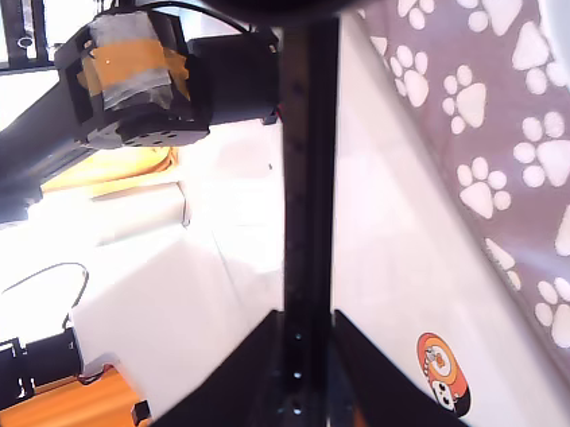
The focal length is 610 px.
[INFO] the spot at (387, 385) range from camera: 9.6 cm
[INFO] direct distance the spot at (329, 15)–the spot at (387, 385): 5.7 cm
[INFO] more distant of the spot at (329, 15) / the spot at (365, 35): the spot at (365, 35)
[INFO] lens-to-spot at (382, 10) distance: 34.0 cm
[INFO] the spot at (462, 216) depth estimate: 31.6 cm
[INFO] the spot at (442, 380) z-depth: 35.3 cm
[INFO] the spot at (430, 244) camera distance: 34.3 cm
